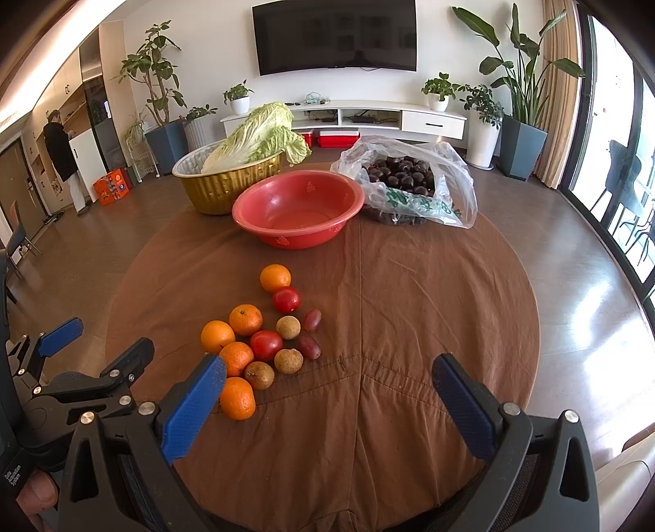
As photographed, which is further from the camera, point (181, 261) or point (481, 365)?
point (181, 261)

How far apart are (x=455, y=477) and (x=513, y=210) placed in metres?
1.750

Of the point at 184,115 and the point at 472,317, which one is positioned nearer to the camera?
the point at 472,317

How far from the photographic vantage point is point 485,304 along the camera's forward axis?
0.268 m

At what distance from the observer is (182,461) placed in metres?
0.163

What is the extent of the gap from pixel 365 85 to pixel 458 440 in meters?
2.371

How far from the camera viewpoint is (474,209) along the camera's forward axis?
13.97 inches

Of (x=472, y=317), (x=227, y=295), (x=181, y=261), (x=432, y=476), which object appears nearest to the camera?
(x=432, y=476)

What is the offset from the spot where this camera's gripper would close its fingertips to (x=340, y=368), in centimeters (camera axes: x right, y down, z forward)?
(1.1, 4.5, 10.1)

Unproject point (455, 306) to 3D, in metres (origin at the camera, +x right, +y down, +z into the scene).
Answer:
(0.152, 0.027, 0.272)

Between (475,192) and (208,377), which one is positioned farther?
(475,192)

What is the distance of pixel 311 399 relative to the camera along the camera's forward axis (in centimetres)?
21.2

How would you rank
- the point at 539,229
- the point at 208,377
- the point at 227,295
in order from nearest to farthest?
the point at 208,377, the point at 227,295, the point at 539,229

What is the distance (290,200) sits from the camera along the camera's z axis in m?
0.422

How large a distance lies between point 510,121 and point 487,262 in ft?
6.700

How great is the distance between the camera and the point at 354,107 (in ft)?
5.254

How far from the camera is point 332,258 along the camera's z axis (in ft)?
1.107

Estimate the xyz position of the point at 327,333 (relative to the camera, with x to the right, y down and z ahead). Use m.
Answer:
(-0.001, 0.052, 0.259)

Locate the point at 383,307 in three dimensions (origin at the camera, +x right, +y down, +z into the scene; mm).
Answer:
(62, 26, 279)

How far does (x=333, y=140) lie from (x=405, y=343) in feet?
6.877

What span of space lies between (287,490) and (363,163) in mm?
482

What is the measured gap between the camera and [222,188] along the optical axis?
384mm

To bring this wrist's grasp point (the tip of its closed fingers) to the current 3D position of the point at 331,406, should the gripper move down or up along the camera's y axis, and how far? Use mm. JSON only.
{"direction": "down", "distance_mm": 73}

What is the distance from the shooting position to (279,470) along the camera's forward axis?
16.6cm

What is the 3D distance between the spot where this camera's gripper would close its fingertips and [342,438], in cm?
11.0

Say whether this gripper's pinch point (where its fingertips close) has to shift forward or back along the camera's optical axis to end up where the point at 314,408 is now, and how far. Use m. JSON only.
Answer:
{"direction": "forward", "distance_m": 0.076}

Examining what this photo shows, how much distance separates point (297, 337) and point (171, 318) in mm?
174
